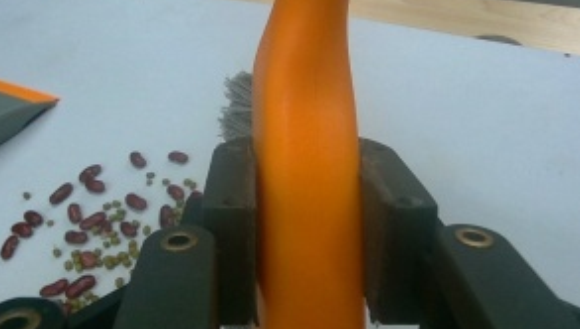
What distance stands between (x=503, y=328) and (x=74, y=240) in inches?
9.73

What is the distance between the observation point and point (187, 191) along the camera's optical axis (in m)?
0.265

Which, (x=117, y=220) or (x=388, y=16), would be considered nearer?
(x=117, y=220)

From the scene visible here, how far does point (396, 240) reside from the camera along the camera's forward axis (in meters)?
0.077

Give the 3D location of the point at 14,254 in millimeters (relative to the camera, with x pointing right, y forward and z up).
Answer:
(-165, 246, -54)

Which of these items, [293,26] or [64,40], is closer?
[293,26]

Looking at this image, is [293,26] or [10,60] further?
[10,60]

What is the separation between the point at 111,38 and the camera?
0.404m

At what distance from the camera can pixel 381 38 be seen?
35.5 centimetres

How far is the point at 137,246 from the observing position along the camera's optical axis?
0.788 feet

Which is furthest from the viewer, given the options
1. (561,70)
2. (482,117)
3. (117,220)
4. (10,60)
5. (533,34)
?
(10,60)

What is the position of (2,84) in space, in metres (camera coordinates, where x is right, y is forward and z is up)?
(-0.253, 0.366, 0.071)

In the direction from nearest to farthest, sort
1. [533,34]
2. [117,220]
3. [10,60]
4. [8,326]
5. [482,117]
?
[8,326]
[117,220]
[482,117]
[533,34]
[10,60]

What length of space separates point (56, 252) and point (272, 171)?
214 millimetres

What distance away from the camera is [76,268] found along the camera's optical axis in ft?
0.766

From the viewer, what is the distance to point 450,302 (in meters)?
0.067

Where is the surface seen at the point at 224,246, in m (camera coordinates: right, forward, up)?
(-0.012, 0.076, -0.015)

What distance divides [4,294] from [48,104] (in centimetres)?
16.5

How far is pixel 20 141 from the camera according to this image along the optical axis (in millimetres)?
317

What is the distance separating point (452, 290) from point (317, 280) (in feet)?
0.084

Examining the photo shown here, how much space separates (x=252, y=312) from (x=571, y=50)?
36.1 centimetres

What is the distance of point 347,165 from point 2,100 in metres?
0.368

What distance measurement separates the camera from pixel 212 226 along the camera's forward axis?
76 millimetres
